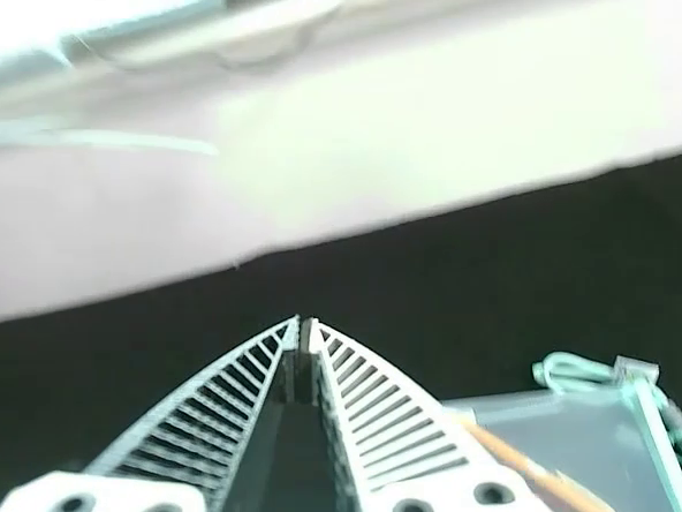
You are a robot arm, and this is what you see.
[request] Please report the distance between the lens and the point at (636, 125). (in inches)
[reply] 24.4 inches
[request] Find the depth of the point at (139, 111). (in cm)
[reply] 56.9 centimetres
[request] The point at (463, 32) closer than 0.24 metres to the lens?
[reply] no
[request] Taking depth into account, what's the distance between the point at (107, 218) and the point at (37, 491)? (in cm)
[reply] 62.9 centimetres
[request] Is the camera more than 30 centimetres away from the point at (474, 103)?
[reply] yes
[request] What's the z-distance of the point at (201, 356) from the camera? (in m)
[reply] 0.572 metres
